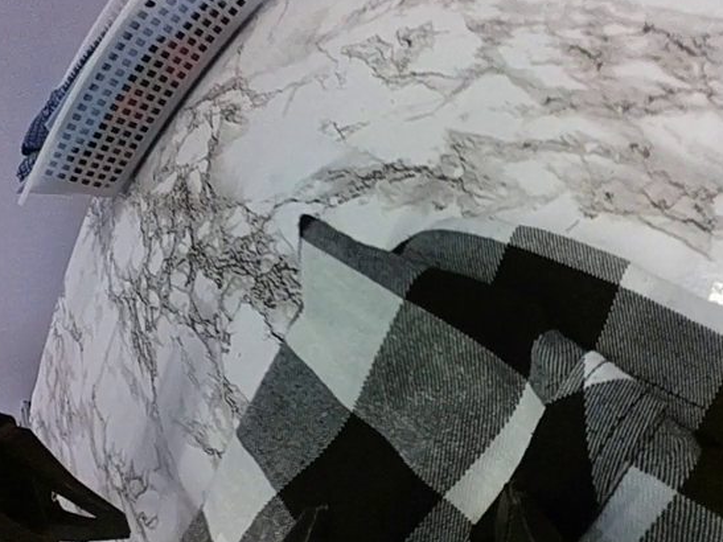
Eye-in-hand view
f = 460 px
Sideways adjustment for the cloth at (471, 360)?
Right 0.017 m.
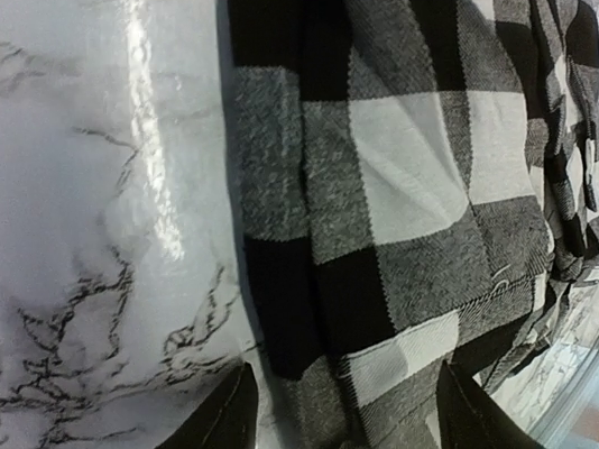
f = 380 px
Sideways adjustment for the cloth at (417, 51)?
Right 0.016 m.
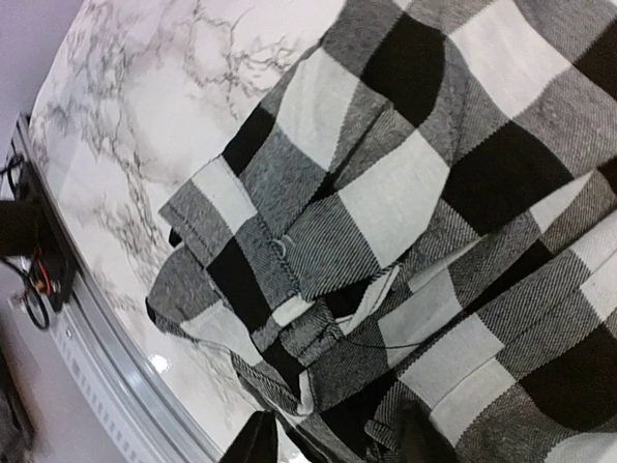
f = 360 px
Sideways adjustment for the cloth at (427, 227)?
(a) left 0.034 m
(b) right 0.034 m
(b)
